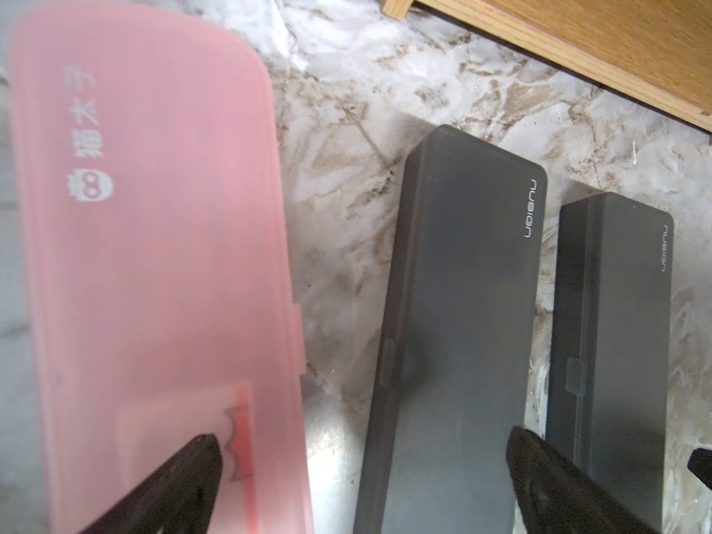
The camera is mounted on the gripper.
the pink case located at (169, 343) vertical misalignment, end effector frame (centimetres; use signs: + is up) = 2.8
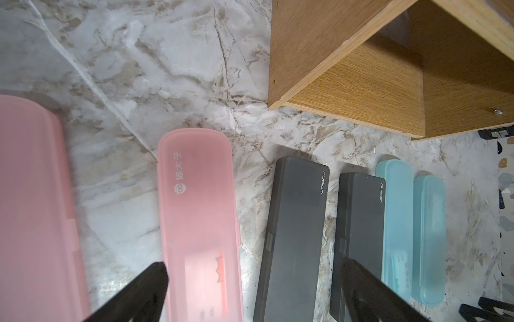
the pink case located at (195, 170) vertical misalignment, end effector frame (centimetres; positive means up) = 0.3
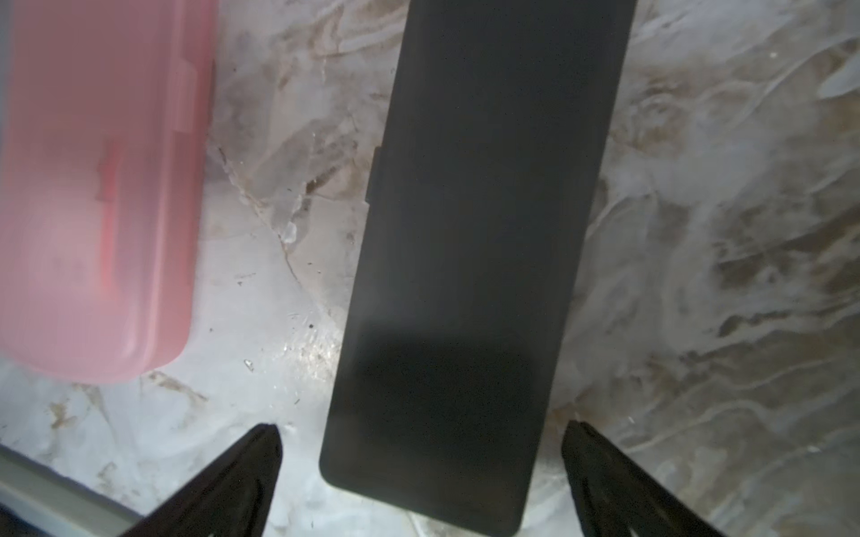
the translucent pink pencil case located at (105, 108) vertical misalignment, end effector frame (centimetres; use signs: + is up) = 8.7
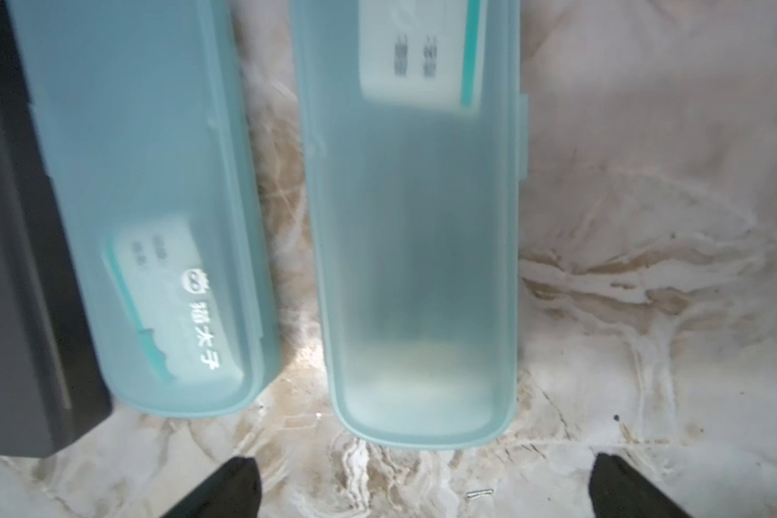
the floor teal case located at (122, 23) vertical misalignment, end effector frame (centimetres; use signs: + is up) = 10.5
